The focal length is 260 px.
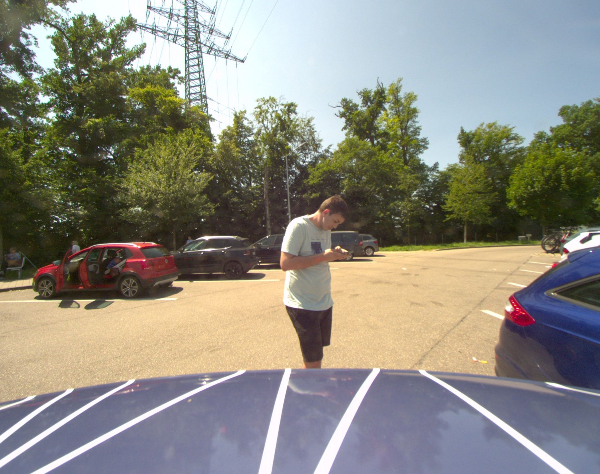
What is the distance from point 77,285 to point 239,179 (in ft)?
67.3

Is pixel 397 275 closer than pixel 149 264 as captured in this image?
No

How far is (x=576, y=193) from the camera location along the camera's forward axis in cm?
2539

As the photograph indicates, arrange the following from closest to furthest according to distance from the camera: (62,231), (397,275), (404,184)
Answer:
(397,275) → (62,231) → (404,184)

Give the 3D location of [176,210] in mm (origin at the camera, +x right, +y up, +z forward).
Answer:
(-7749, 1626, 15964)

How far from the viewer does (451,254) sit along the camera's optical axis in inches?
726

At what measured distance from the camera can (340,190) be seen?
32.1 metres

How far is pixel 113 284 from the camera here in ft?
22.3

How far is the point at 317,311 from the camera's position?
197 centimetres

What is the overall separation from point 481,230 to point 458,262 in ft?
94.2

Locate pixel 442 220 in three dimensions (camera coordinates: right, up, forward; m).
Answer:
(18.55, 2.12, 35.01)

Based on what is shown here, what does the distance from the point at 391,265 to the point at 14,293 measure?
48.6 feet

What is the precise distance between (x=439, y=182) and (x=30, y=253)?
140 feet

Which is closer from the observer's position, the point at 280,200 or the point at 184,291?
the point at 184,291

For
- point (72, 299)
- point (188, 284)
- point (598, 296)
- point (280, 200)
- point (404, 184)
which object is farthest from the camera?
point (280, 200)

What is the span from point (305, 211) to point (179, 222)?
13.9m

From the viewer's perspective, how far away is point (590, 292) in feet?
5.16

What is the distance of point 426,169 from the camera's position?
4062 cm

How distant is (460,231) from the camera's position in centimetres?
3816

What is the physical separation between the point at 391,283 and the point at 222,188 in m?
18.8

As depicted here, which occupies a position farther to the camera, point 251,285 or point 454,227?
point 454,227

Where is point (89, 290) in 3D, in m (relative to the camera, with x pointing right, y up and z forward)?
(-5.30, -1.35, 6.31)

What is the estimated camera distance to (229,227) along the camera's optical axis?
22779 mm
